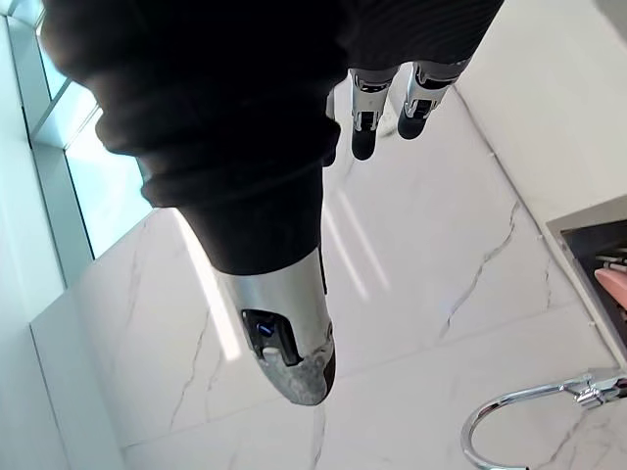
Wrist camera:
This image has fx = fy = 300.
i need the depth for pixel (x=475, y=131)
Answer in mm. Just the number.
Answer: 557
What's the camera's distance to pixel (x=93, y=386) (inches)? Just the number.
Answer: 44.6
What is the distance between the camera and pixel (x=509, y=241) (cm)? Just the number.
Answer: 53.6
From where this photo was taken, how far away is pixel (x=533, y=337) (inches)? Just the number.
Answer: 20.2
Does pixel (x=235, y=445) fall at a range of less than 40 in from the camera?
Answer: Yes.
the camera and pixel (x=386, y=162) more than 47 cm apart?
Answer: Yes.
